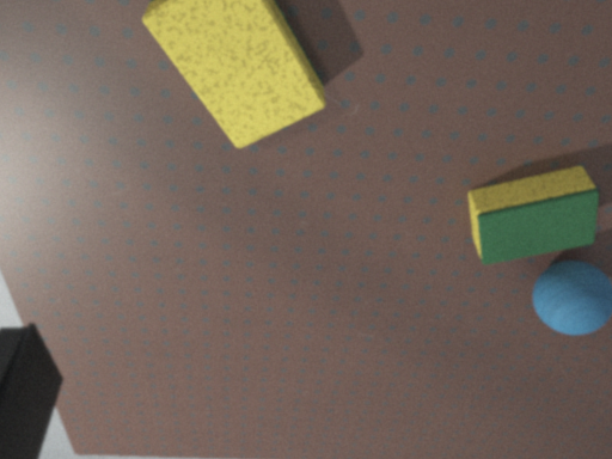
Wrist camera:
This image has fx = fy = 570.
- the sponge located at 236,48 distance to camera: 359 millimetres
- 3D dist the sponge located at 236,48 to the ball located at 574,298: 352 millimetres
- lens-to-ball located at 574,298 distance: 497 millimetres
- the spot at 114,310 rearward offset from the spot at 528,165: 108 millimetres
- depth to the spot at 347,346: 627 millimetres
